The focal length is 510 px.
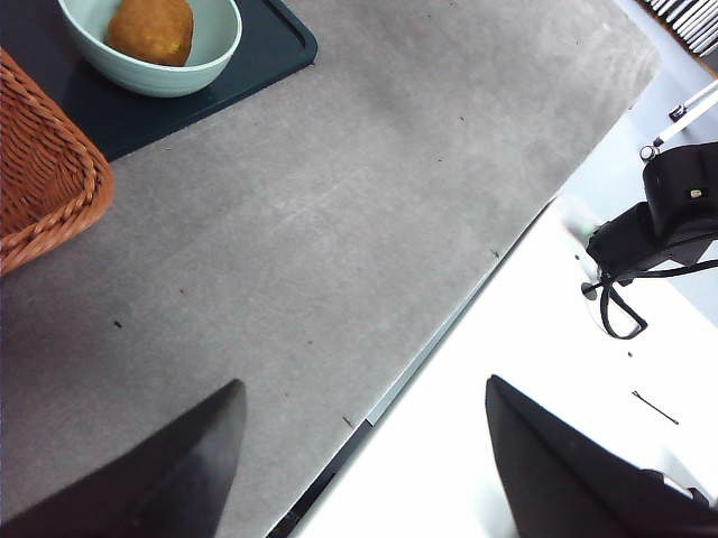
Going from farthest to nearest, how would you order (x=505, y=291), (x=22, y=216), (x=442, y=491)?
(x=505, y=291)
(x=442, y=491)
(x=22, y=216)

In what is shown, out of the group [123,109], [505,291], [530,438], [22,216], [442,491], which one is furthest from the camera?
[505,291]

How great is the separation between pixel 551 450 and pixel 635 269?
0.466m

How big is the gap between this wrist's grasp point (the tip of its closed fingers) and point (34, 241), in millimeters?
213

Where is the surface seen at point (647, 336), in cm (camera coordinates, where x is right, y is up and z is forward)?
(27.8, -6.7, 50.8)

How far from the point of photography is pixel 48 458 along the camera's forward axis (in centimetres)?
26.8

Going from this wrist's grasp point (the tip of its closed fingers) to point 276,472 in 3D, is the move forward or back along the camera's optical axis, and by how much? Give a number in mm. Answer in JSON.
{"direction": "forward", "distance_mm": 189}

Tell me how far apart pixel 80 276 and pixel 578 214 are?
1.549ft

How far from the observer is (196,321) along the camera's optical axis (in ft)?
1.086

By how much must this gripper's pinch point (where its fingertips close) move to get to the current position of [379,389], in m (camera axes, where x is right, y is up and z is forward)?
(0.008, -0.056, 0.241)

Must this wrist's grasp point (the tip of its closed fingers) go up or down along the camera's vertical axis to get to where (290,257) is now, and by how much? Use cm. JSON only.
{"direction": "up", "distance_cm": 3.9}

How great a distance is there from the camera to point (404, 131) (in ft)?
1.625

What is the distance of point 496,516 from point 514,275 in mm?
207

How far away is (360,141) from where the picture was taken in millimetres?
464

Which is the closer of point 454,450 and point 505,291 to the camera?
point 454,450

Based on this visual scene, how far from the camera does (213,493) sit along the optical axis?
0.102 m

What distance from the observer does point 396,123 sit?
1.625ft

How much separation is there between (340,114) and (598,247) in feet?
0.948

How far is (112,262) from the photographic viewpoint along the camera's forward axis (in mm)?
325

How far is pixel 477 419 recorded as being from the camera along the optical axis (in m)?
0.386

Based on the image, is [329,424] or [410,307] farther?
[410,307]

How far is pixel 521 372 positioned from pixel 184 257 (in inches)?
11.01

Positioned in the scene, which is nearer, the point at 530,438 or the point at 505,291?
the point at 530,438

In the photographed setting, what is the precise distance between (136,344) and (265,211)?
13.5 cm

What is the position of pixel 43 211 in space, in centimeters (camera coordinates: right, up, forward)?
(-19.2, 3.5, 30.3)

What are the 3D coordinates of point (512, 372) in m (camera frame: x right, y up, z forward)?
(0.119, -0.085, 0.420)

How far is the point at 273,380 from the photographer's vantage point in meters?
0.335
